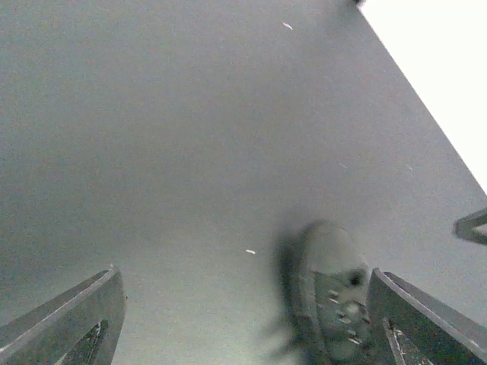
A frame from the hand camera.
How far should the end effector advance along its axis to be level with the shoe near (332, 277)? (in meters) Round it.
0.12 meters
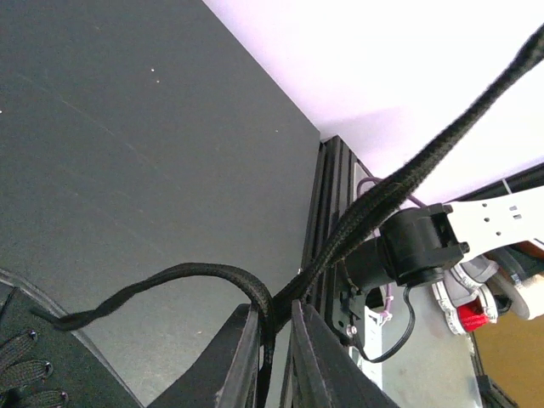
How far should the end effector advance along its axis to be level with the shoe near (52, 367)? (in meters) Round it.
0.03 meters
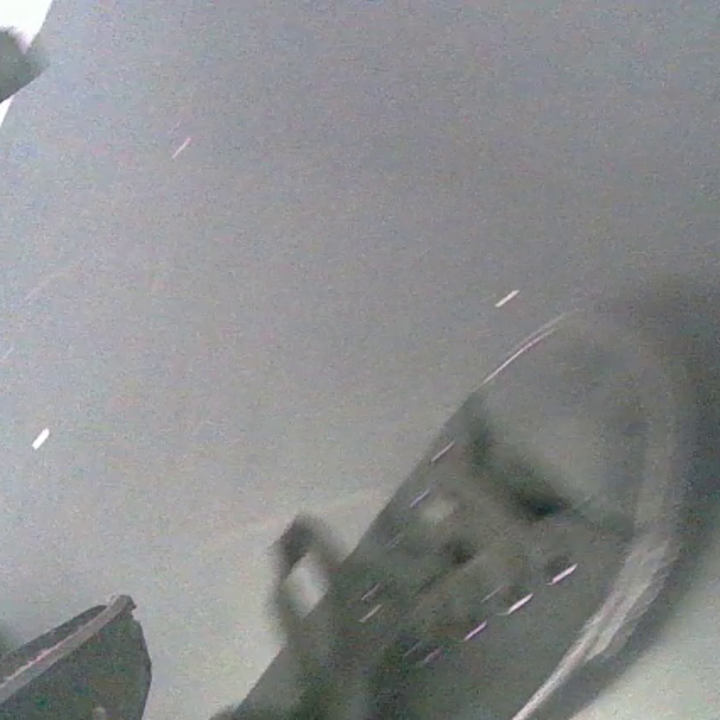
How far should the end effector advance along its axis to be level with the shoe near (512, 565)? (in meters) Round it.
0.08 meters
